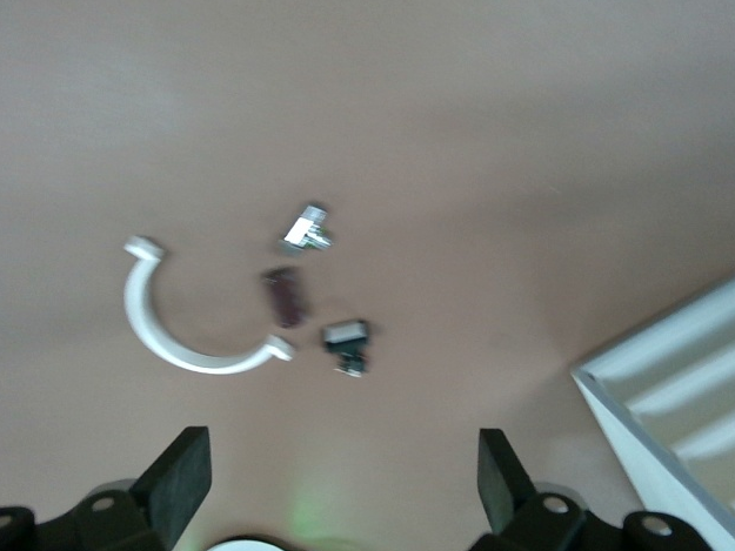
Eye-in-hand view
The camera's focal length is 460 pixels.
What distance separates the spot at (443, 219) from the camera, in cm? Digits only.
48.5
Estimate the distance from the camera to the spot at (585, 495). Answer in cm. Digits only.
65.5
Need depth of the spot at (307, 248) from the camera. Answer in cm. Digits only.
48.5
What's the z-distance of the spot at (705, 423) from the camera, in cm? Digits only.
45.5
